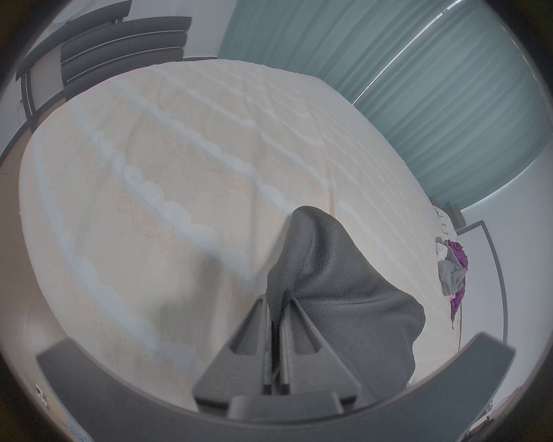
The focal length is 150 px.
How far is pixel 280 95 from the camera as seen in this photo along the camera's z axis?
0.896ft

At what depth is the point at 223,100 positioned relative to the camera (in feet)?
0.578

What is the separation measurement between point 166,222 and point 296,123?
9.95 inches

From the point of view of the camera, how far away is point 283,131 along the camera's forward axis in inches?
7.92

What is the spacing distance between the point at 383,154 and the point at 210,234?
2.329 ft

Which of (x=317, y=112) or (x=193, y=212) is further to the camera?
(x=317, y=112)

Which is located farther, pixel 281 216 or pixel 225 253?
pixel 281 216

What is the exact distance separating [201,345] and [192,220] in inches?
3.33

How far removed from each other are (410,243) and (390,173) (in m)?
0.275

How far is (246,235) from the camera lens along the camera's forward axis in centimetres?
11.2

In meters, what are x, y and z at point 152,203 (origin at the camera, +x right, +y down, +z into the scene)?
(-0.090, -0.013, 0.089)

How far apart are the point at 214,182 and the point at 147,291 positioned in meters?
0.095

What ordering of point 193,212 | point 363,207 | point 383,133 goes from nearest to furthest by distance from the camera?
point 193,212 → point 363,207 → point 383,133

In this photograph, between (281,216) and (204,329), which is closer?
(204,329)

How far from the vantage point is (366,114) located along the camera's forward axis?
102.9 cm

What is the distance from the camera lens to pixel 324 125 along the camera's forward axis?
303mm

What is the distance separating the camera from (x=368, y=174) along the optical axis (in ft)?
0.985

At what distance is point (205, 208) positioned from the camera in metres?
0.106

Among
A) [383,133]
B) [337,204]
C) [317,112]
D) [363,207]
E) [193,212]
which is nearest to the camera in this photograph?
[193,212]

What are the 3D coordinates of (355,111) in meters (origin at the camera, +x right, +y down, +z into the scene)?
(0.495, -0.686, 0.730)

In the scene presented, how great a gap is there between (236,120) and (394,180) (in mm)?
523

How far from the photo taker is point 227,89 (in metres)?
0.196

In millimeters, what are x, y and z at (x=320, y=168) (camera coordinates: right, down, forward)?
(63, -76, 202)
